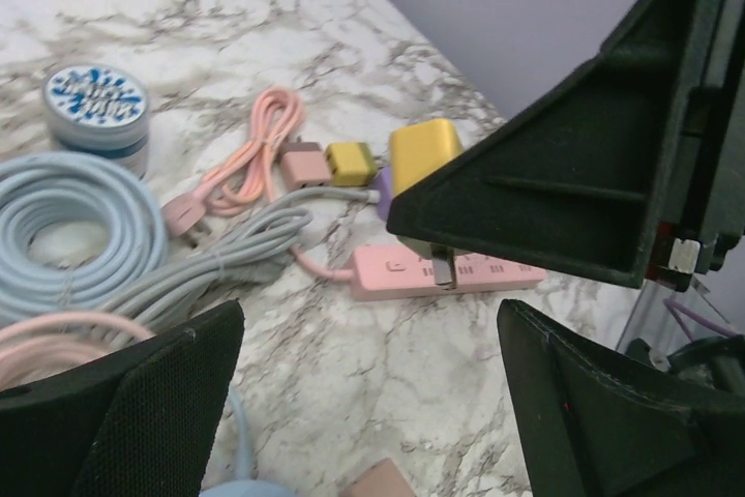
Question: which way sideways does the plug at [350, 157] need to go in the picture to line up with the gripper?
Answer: Right

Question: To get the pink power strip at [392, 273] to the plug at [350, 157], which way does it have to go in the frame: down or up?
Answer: Up

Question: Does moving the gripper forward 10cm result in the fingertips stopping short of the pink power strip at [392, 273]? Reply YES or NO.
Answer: YES

